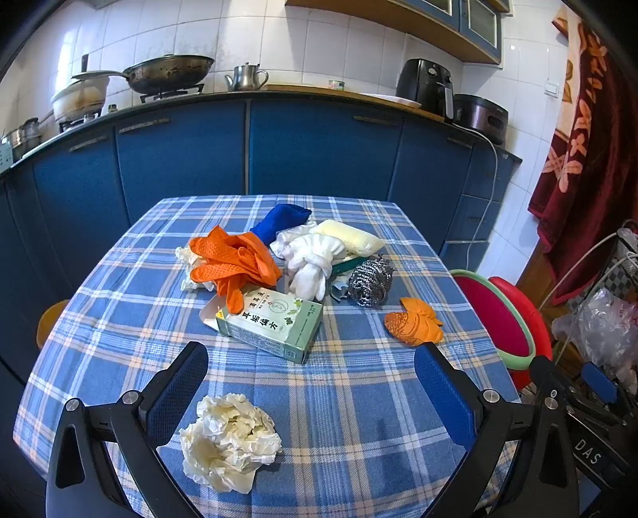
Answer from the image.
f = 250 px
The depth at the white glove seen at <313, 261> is 253 mm.
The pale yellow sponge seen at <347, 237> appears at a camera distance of 308 mm.
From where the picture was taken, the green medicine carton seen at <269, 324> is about 206 mm away.
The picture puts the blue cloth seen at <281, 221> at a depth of 328 mm.
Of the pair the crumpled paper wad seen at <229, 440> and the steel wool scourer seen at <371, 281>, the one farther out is the steel wool scourer.
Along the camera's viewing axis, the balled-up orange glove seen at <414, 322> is 226 mm out.
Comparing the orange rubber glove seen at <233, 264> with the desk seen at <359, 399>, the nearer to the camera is the desk.
